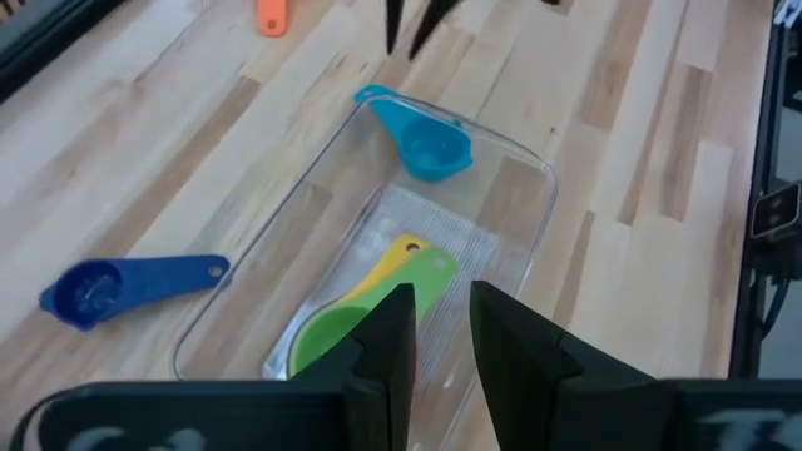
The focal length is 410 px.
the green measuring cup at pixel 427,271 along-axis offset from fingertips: 16.5 centimetres
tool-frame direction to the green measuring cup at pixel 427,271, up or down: down
